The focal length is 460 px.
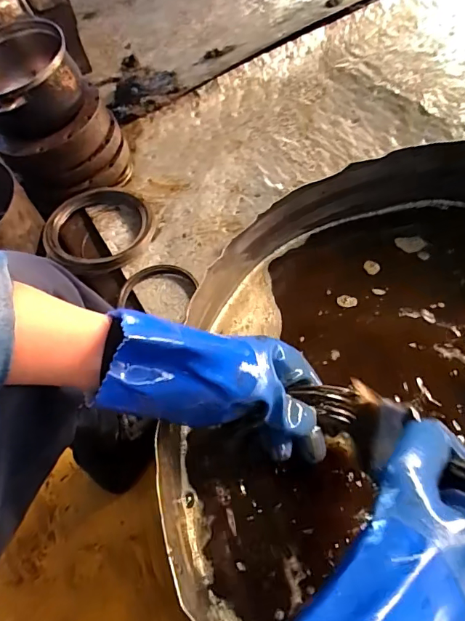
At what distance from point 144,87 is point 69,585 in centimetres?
106.9

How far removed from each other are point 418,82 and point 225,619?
122.5cm

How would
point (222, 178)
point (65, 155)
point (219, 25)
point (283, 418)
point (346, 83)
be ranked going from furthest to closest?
point (219, 25), point (346, 83), point (222, 178), point (65, 155), point (283, 418)

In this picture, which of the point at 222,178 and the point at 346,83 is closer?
the point at 222,178

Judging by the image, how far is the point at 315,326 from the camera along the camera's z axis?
511 mm

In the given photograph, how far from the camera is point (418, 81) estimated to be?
1161mm

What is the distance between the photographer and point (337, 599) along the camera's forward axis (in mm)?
261

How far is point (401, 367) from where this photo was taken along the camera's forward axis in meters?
0.474

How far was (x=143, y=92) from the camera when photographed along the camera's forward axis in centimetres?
114.6

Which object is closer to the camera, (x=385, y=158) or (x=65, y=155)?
(x=385, y=158)

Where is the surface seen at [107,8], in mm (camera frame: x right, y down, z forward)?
(-413, -1000, 1531)

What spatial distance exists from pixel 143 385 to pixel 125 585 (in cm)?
47.5

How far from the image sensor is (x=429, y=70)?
118.2cm

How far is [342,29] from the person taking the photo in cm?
124.5

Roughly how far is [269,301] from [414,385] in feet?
0.577

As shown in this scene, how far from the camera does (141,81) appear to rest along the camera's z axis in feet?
3.814

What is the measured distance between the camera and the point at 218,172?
1.034 metres

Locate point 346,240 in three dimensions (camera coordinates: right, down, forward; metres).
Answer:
(0.140, -0.087, 0.571)

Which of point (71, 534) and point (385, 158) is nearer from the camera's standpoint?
point (385, 158)

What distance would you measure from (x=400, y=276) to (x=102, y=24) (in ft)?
4.573

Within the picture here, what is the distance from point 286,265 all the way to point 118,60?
1110 mm

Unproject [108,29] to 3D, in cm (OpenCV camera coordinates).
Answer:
(-39.2, -88.7, 146.1)

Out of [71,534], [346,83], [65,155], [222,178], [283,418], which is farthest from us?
[346,83]
